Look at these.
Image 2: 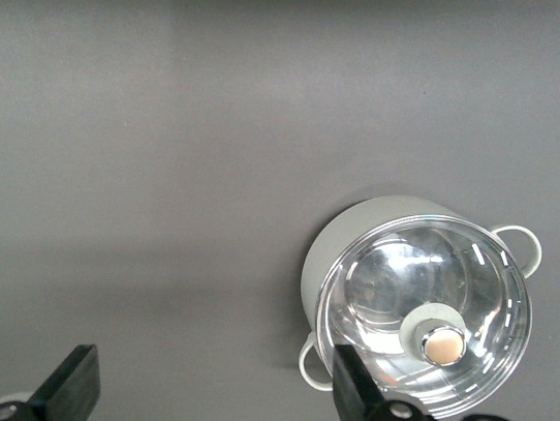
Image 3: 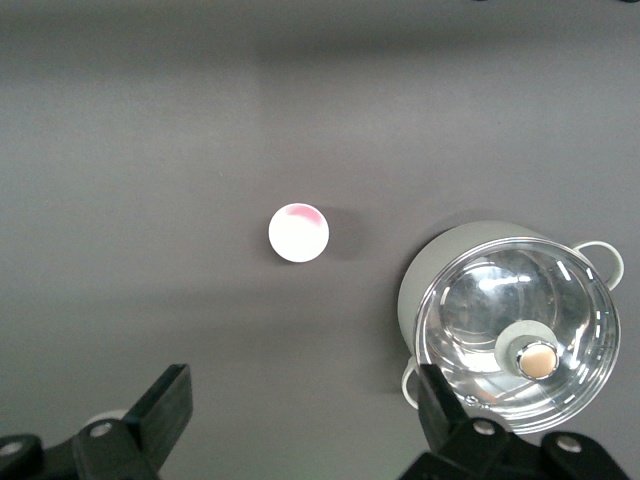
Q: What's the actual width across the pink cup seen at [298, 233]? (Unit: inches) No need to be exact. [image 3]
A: Roughly 3 inches.
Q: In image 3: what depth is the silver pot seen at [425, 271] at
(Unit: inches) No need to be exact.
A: The depth is 20 inches.
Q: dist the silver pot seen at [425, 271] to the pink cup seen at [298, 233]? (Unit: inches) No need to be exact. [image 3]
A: 7 inches
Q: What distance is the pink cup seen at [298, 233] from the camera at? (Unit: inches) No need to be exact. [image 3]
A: 21 inches from the camera.
